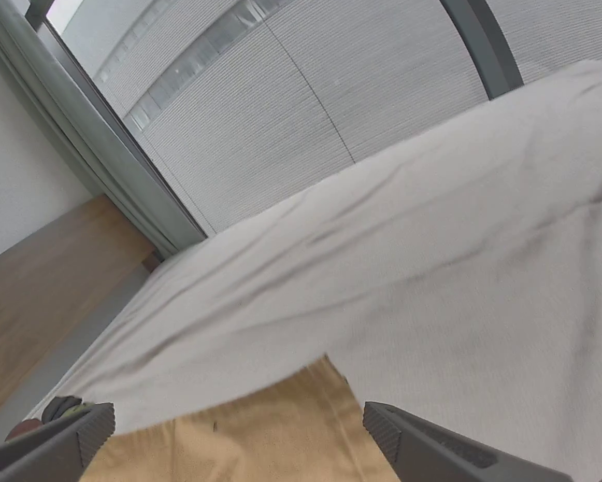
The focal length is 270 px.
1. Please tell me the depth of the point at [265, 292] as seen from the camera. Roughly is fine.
445 mm
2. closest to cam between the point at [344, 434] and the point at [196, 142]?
the point at [344, 434]
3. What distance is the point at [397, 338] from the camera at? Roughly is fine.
240 mm
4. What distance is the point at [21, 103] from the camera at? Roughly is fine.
835 mm
